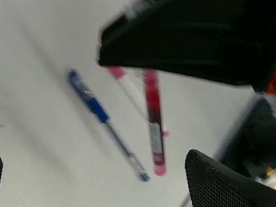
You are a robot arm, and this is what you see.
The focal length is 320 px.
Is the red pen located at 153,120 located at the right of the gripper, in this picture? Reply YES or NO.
YES
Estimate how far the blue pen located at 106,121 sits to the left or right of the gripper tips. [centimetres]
To be in line with the blue pen located at 106,121, the fingertips should slide 1.5 centimetres to the right.
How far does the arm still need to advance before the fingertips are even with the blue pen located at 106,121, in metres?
Looking down the gripper's axis, the fingertips are behind the blue pen located at 106,121 by 0.136 metres.
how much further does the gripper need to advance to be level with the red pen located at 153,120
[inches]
Ignoring sideways offset, the red pen located at 153,120 is ahead of the fingertips along the gripper's axis by 2.0 inches.
